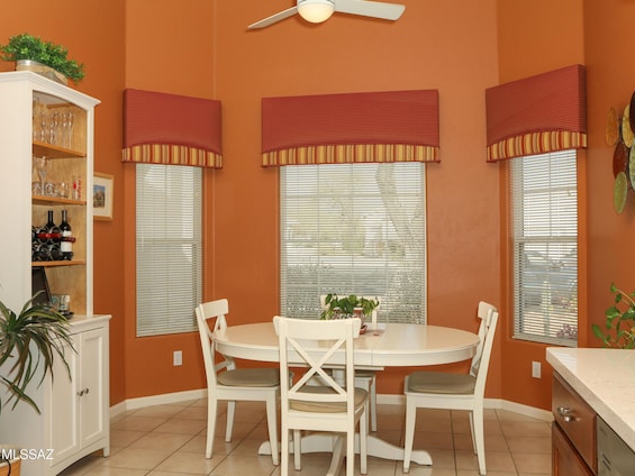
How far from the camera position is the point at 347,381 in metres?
2.80

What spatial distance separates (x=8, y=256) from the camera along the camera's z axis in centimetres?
295

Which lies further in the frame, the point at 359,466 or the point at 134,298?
the point at 134,298

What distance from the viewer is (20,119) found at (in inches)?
117

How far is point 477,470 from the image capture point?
324 centimetres

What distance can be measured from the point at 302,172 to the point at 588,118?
2201 mm

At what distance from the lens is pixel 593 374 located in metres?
1.55

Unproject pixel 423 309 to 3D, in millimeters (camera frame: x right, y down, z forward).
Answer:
(858, 580, 4677)

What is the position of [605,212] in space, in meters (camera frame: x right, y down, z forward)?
(1.80, -0.16, 3.61)

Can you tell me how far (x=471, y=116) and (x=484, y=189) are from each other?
0.59 metres

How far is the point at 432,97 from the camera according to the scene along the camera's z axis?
455cm

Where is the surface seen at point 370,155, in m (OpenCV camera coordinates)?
(0.42, -0.66, 4.61)

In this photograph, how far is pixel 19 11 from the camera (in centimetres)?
341

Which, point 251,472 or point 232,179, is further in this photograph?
point 232,179

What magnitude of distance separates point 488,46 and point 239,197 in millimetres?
2343

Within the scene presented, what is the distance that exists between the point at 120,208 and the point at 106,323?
4.13ft

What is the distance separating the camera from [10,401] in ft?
9.59

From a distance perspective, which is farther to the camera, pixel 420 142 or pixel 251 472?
pixel 420 142

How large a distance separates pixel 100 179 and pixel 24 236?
4.12 ft

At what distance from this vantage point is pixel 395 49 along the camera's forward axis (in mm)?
4696

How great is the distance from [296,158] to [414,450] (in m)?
2.44
